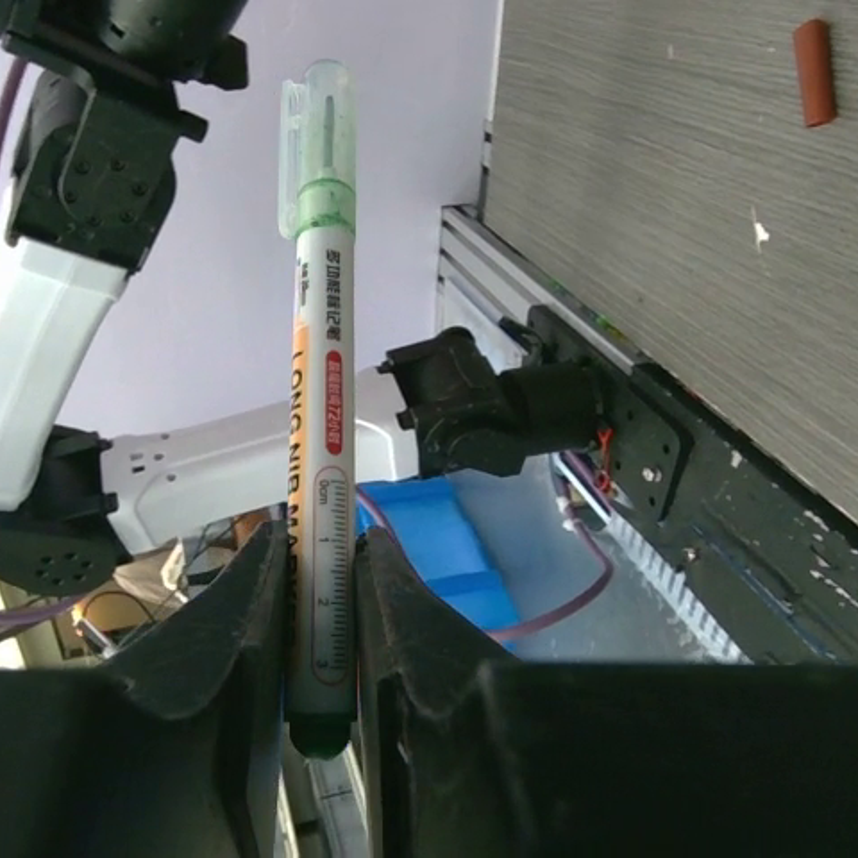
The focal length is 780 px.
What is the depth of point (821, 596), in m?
0.374
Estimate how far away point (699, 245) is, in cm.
42.4
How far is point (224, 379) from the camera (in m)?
0.816
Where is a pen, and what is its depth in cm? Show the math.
Location: (315, 188)
Edges: (289, 409), (353, 409)
Size in pixels = 353 - 289 = 64 px
Real size: about 1.1 cm
Depth = focal length * real size / size in pixels = 780 * 1.1 / 64 = 13.4 cm
